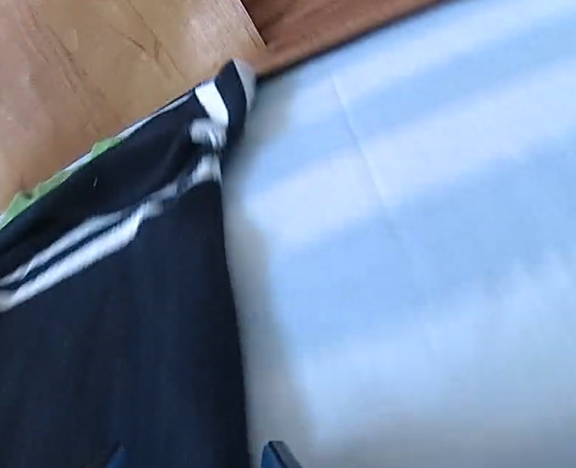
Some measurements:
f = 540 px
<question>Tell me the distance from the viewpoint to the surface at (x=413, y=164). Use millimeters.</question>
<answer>around 222 millimeters</answer>
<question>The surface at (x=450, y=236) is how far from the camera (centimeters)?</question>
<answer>around 18.5 centimeters</answer>
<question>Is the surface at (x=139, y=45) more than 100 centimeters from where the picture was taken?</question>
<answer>no</answer>
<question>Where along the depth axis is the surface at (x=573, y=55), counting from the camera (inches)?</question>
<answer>around 9.1 inches</answer>
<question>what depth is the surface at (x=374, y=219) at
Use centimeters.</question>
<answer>around 20.9 centimeters</answer>
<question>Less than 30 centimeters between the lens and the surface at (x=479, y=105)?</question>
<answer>yes</answer>
